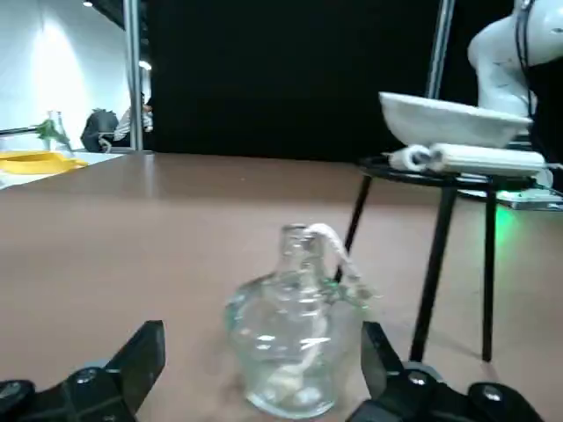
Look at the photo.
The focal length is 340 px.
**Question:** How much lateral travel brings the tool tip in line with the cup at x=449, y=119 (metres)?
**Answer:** Right by 0.073 metres

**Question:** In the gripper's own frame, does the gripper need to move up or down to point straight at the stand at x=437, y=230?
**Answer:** Up

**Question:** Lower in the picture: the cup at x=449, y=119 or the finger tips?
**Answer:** The finger tips

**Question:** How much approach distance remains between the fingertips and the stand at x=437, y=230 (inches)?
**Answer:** 0.2 inches

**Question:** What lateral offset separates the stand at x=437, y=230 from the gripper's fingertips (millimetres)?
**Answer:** Right by 79 millimetres

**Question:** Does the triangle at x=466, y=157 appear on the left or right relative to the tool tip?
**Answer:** Right

